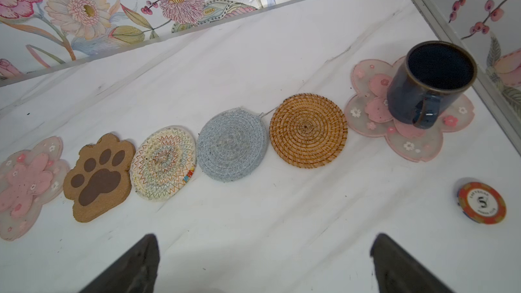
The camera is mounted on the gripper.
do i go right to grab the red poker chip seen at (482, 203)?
Yes.
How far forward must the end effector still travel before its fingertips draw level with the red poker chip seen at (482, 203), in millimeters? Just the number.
104
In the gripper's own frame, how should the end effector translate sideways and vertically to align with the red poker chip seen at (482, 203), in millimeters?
right: 233, then down: 86
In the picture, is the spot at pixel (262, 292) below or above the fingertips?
Below.
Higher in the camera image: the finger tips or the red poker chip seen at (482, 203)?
The red poker chip seen at (482, 203).
